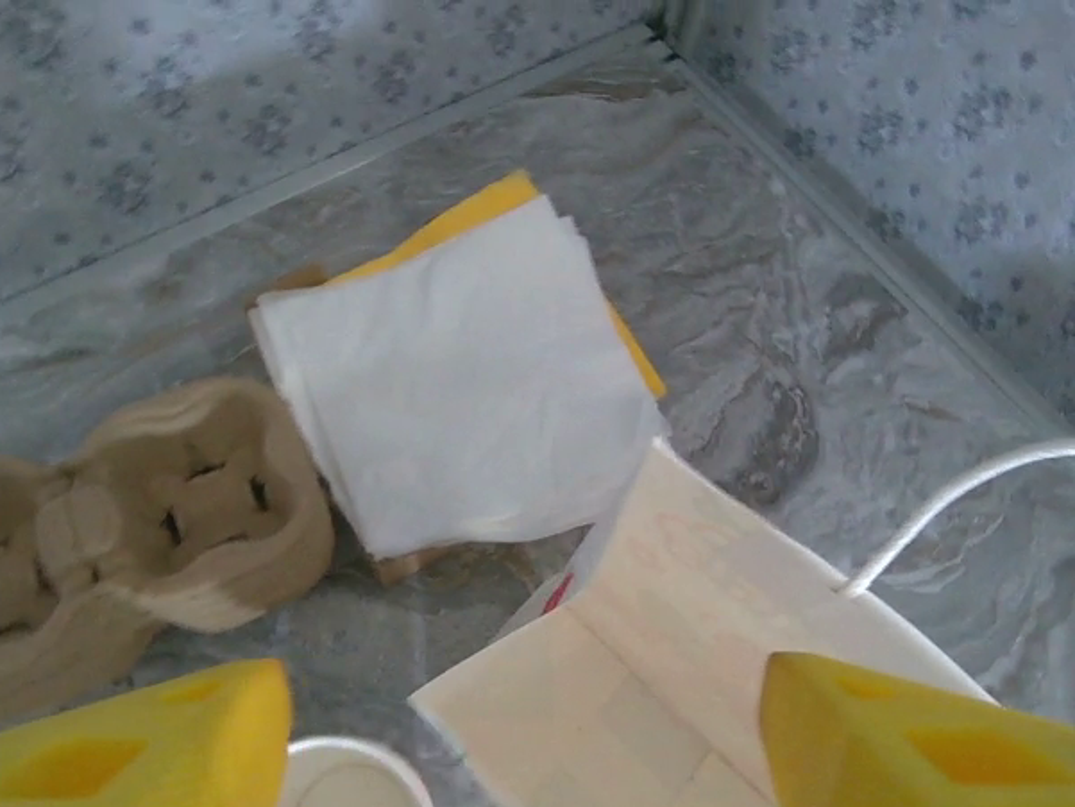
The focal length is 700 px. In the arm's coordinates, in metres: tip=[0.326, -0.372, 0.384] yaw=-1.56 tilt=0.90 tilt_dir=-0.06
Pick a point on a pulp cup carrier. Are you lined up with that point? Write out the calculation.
Pulp cup carrier: pixel (110, 539)
Spot straight below the gripper: (464, 749)
Error right in the image ≈ -0.169 m
Error up in the image ≈ 0.084 m
Image right, in the arm's axes = (cos(yaw), sin(yaw)) = (cos(-1.56), sin(-1.56)) = (0.011, -1.000)
Image up, in the arm's axes = (-sin(yaw), cos(yaw)) = (1.000, 0.011)
Move = error right · image right + error up · image up = -0.169 · (0.011, -1.000) + 0.084 · (1.000, 0.011) = (0.082, 0.170) m
Target = tip + move = (0.326, -0.372) + (0.082, 0.170) = (0.408, -0.202) m
Distance to move = √(0.082² + 0.170²) = 0.189 m
Lined up (within 0.02 m)? 0.189 ≥ 0.02, so no
